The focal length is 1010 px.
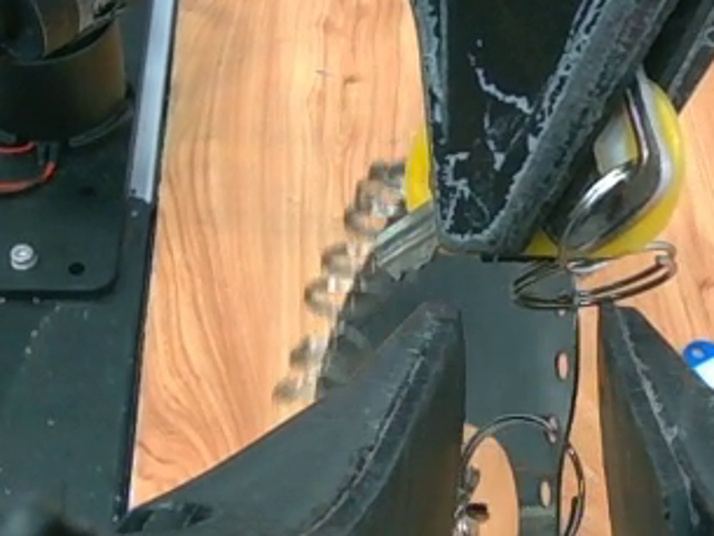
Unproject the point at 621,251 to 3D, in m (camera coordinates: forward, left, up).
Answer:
(0.117, -0.032, 0.002)

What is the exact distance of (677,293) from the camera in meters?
0.470

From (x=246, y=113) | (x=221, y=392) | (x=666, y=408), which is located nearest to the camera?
(x=666, y=408)

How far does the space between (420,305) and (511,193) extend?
0.034m

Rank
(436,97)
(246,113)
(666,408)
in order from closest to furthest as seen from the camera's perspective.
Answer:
(666,408) < (436,97) < (246,113)

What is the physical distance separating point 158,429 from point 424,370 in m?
0.317

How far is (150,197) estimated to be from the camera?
476mm

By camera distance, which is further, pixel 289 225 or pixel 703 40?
pixel 289 225

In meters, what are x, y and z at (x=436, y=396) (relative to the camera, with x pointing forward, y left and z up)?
(0.117, -0.010, -0.015)

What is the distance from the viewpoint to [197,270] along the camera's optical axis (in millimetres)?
458

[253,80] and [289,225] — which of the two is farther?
[253,80]

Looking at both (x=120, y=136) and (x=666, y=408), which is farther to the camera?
(x=120, y=136)

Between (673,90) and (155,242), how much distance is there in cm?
37.5

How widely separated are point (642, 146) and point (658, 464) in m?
0.038

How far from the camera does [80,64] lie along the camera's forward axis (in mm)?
431

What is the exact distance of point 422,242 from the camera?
0.139 meters

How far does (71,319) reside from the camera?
0.438m

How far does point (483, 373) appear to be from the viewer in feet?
0.480

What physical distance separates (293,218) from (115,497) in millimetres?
146

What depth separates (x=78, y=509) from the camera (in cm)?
39.5

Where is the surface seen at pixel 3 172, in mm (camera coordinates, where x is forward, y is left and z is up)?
(464, 149, 42)

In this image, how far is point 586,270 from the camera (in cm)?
12.5

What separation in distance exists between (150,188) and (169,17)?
0.104m
